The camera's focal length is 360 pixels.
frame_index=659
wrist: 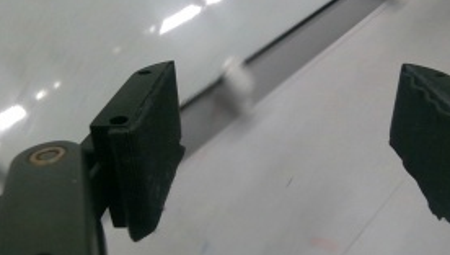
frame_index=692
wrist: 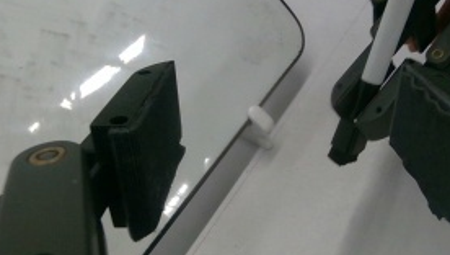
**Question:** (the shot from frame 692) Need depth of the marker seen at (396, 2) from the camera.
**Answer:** ~148 millimeters

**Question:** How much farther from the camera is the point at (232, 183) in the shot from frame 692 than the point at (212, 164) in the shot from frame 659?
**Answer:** 66 millimeters

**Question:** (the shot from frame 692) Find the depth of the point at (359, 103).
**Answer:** ~167 millimeters

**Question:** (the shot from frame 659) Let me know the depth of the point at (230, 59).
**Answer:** ~199 millimeters

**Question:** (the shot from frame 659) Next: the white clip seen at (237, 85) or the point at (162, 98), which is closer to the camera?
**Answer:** the point at (162, 98)

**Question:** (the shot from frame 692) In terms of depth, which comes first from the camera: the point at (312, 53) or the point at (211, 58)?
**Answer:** the point at (211, 58)

